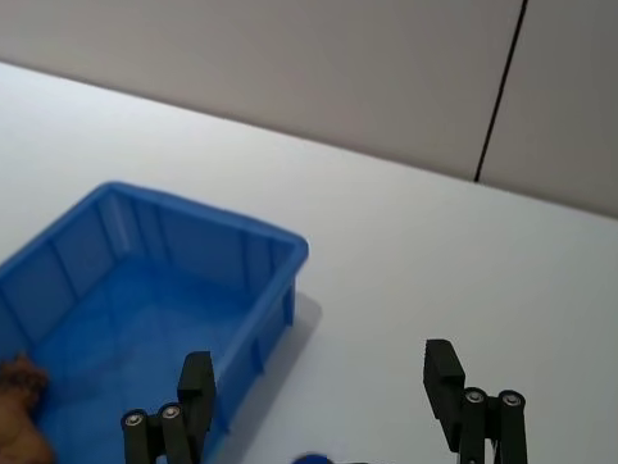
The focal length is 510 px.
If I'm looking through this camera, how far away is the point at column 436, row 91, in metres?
0.503

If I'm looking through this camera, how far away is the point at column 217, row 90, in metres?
0.623

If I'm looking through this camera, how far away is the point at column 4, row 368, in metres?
0.316

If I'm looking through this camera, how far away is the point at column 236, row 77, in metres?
0.598

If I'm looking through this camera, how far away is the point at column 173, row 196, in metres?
0.390

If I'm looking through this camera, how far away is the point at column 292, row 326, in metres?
0.389

